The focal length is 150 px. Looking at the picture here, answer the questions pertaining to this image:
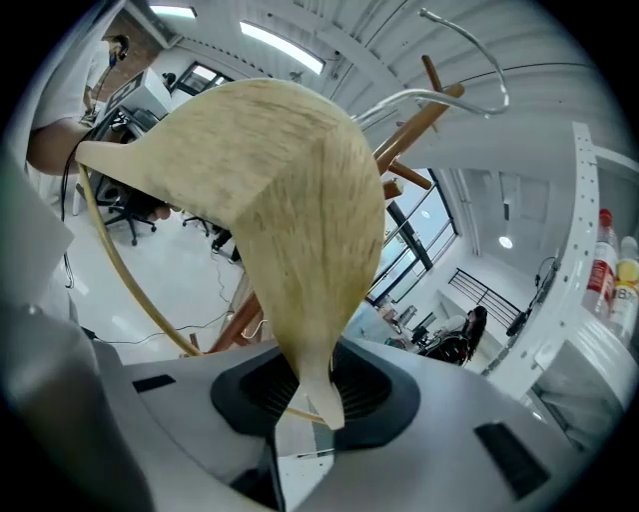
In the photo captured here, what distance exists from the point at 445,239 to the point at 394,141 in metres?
6.489

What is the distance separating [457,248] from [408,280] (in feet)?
7.995

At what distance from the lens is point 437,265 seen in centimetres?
487.3

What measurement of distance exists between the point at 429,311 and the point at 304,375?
693.1cm

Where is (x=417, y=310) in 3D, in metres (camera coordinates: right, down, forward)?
(3.815, 2.046, 5.130)

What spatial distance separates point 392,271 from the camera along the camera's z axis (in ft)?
15.674

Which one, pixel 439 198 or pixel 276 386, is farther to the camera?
pixel 439 198

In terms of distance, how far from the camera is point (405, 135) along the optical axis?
182 mm

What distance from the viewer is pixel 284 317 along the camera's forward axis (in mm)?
71

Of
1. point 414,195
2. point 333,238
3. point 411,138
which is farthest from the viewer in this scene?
point 414,195

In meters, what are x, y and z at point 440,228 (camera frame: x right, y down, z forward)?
(4.246, -1.031, 4.445)

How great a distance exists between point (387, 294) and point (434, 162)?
4656 mm

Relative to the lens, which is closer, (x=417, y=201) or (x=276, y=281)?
(x=276, y=281)

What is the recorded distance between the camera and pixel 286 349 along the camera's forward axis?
0.078 m

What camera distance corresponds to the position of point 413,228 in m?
4.179

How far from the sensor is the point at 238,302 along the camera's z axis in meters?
1.550

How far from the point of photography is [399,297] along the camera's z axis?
527.8 centimetres
